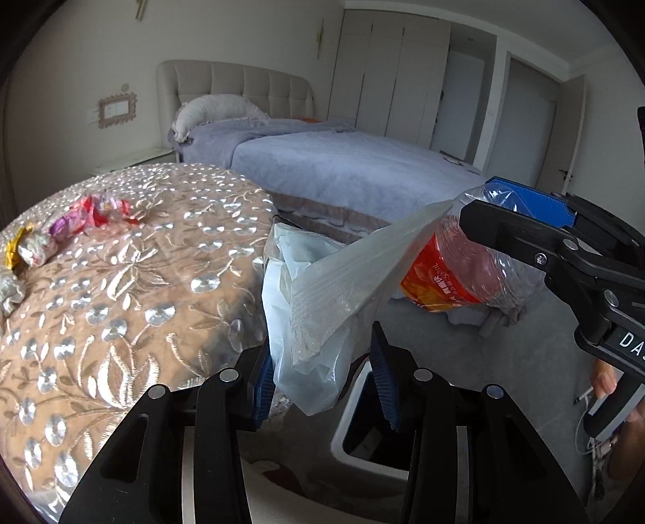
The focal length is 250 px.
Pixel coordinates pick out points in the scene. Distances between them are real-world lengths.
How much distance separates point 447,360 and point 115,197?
1.055 m

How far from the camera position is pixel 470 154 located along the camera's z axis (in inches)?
124.90

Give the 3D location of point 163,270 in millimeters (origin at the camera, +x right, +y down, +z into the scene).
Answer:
(-145, 0, 192)

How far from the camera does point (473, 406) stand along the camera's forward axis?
0.062 m

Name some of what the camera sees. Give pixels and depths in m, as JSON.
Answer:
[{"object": "white bin", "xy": [347, 439], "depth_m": 0.325}]

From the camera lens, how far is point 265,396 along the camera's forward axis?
0.252ft

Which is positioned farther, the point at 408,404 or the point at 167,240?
the point at 167,240

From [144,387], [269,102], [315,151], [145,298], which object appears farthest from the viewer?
[269,102]

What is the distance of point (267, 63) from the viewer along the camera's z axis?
1.665 metres

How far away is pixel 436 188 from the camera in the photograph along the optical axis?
782mm

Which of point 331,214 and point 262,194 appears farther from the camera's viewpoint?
point 331,214

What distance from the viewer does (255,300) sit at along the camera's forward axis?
0.641 feet

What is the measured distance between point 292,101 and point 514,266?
106.71 inches

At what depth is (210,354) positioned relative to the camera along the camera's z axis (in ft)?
0.459

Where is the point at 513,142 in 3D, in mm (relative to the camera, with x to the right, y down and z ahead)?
(2887, -1946, 2559)

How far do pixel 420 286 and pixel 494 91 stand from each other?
348.2cm

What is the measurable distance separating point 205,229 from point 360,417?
0.389 m

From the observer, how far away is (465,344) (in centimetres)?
84.3
